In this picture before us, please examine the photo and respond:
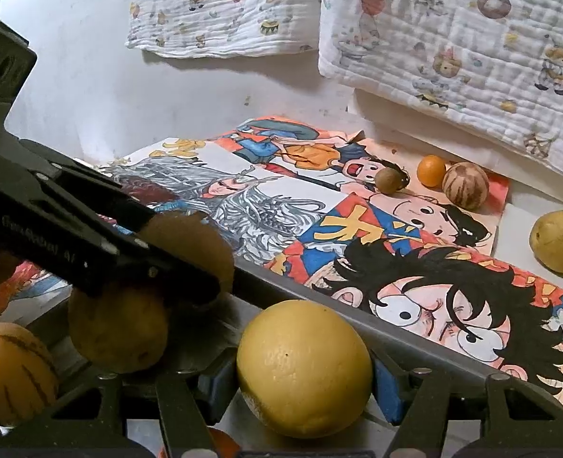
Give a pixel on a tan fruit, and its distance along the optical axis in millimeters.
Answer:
[118, 330], 144 millimeters

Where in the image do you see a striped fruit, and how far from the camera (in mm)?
[8, 373], 111 mm

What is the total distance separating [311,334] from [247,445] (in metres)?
0.065

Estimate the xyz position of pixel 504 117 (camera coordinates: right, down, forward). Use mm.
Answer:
(232, -126, 310)

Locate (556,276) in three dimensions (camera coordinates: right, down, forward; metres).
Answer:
(0.244, 0.035, 0.245)

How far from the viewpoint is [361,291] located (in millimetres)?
229

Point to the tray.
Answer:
[351,315]

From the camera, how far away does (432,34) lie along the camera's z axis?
12.51 inches

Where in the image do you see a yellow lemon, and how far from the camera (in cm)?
[303, 368], 10.8 cm

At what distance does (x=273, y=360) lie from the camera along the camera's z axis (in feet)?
0.366

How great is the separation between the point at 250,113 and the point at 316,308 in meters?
0.502

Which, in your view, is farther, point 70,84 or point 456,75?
point 70,84

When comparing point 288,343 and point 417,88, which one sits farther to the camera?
point 417,88

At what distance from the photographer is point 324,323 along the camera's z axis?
0.395 ft

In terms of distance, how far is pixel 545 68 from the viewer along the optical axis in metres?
0.258

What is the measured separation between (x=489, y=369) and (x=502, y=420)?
0.405 ft

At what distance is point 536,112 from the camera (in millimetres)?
283

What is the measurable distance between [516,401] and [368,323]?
12.3 centimetres

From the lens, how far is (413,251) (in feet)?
0.878

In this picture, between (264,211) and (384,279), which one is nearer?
(384,279)

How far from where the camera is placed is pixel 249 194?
33.3cm
